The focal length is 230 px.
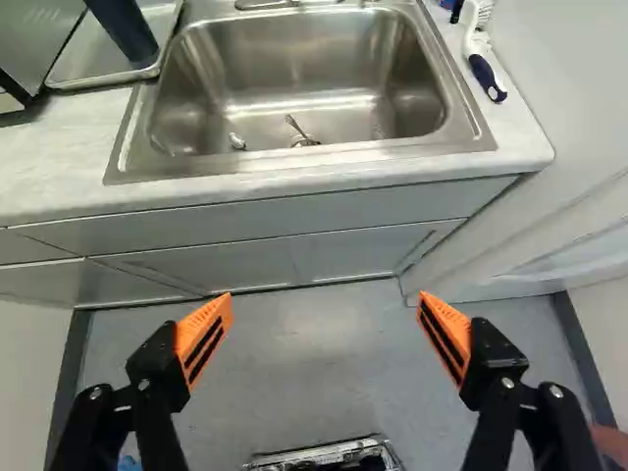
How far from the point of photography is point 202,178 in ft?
1.198

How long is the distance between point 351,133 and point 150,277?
29.25 inches

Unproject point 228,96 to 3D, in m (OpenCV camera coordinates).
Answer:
(-0.265, -0.414, 0.653)

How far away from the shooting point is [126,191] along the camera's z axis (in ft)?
1.181

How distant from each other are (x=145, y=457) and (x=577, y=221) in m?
0.558

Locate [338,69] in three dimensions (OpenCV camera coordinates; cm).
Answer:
(4.2, -48.2, 64.0)

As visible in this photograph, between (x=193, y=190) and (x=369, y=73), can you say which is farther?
(x=369, y=73)

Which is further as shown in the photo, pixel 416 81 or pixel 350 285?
pixel 350 285

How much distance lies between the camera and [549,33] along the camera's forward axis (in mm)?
361

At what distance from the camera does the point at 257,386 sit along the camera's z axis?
100.9 centimetres

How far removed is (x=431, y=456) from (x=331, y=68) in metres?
1.422

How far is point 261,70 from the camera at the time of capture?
2.057ft

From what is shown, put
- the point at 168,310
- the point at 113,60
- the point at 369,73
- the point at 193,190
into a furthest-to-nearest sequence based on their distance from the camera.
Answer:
the point at 168,310 → the point at 369,73 → the point at 113,60 → the point at 193,190

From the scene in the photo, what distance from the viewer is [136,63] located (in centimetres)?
44.0

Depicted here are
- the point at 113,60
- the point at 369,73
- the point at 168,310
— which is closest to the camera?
the point at 113,60

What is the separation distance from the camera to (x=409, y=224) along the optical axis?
1.830 feet

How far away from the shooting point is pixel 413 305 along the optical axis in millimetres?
1072

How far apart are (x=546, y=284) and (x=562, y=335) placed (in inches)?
21.20

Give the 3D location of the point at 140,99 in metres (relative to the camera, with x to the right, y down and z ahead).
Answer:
(-0.339, -0.270, 0.429)

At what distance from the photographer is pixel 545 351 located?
1054 mm

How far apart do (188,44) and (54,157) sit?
36.4 centimetres

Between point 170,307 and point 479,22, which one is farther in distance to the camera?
point 170,307

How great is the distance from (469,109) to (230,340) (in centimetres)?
117.0
